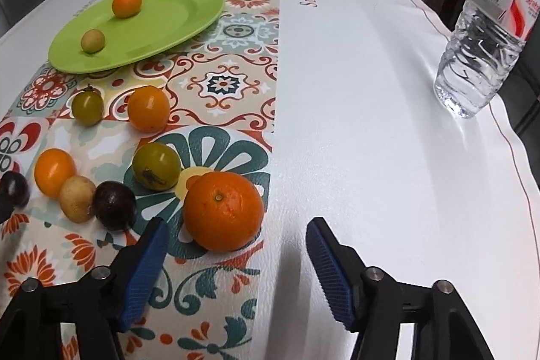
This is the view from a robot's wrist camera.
Please report the distance between the lens and the orange at (x=222, y=211). Use cm. Roughly 11.4 cm
How wide is the orange at (x=222, y=211), so I know how far to open the claw? Use cm. Roughly 3.9 cm
